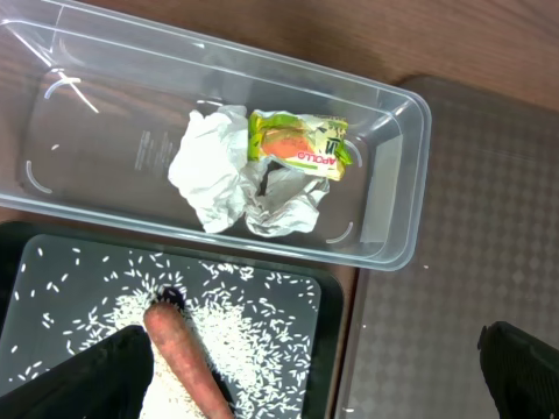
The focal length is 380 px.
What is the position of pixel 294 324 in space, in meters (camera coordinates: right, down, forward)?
(0.014, 0.103, 0.339)

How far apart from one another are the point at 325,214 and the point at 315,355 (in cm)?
12.8

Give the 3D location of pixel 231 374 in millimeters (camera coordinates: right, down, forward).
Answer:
(-41, 142, 329)

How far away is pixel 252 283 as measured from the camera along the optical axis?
1.108ft

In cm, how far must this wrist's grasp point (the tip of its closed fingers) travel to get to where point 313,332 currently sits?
25.8

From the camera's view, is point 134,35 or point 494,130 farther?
point 494,130

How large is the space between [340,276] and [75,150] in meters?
0.255

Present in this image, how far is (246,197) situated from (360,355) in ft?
0.592

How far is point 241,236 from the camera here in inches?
12.88

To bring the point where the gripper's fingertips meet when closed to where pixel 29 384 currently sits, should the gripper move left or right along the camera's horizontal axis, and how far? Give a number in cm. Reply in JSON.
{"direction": "left", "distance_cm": 5.0}

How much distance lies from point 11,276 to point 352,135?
0.307 m

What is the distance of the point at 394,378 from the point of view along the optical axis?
1.132 feet

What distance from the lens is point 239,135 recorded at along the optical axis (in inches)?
12.10

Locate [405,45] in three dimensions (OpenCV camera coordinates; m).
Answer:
(0.131, -0.170, 0.382)

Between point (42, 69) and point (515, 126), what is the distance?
45.5 cm

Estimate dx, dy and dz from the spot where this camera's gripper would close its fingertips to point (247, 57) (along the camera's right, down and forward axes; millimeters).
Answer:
(-29, -139, 169)

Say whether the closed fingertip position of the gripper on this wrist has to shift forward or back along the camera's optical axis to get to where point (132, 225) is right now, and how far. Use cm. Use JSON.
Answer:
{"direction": "forward", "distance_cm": 16.4}

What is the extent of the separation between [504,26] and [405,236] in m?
0.309

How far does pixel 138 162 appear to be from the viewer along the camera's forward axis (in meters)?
0.339

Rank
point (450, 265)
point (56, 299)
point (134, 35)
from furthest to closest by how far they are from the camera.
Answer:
point (450, 265) → point (56, 299) → point (134, 35)

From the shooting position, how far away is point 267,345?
335 millimetres

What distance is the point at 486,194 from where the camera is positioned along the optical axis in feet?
1.226

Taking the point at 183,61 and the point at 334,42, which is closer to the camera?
the point at 183,61

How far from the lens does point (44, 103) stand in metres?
0.334

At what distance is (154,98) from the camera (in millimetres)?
345

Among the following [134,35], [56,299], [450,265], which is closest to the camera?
[134,35]
